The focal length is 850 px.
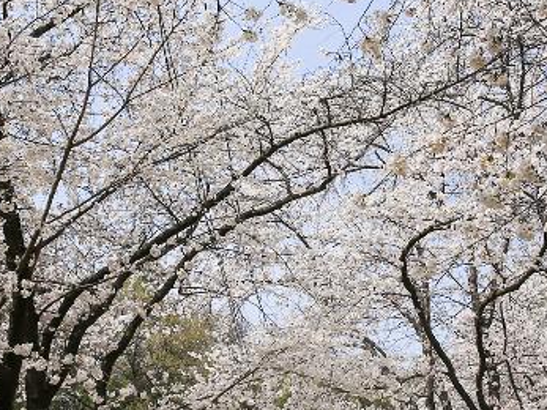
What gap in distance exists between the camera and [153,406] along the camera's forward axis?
40.1 feet

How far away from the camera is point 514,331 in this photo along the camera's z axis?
1390 cm

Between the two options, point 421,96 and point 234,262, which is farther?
point 234,262

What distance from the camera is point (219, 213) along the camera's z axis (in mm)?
10009

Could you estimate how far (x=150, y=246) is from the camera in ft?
29.8

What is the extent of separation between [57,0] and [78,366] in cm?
406

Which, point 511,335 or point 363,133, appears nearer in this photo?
point 363,133

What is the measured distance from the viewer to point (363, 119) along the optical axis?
29.7ft

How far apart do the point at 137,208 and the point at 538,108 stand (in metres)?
6.68

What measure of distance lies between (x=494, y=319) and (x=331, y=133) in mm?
4229

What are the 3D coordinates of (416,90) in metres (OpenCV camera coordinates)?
(1.65, -1.31, 9.75)

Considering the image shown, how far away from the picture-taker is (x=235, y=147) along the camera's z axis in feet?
31.7

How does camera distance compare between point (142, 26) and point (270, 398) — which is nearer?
point (142, 26)

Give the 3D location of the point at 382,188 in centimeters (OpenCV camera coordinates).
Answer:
(152, -23, 1179)

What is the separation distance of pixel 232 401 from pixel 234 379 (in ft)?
1.12

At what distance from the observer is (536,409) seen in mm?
12937

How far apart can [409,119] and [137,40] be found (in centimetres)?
337

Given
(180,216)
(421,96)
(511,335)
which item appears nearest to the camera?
(421,96)

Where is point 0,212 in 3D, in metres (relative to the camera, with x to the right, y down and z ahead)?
(-2.75, 0.08, 8.61)

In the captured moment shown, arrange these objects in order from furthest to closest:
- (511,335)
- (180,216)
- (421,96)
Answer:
(511,335) > (180,216) > (421,96)

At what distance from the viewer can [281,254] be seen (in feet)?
35.6

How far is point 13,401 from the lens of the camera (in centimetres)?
817

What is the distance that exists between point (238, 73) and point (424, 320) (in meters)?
4.04
